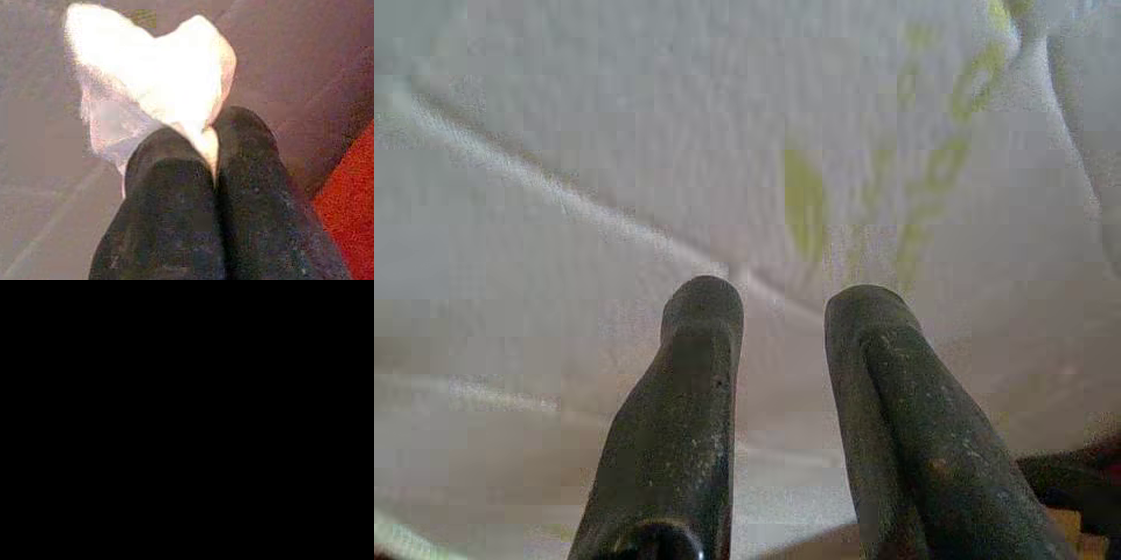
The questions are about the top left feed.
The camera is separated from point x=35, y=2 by 166 millimetres.
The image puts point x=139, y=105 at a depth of 85 millimetres.
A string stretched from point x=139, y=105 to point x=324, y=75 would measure 193 millimetres.
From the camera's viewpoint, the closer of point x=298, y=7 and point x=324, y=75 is point x=298, y=7.
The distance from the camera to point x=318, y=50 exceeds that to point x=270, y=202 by 179 millimetres.
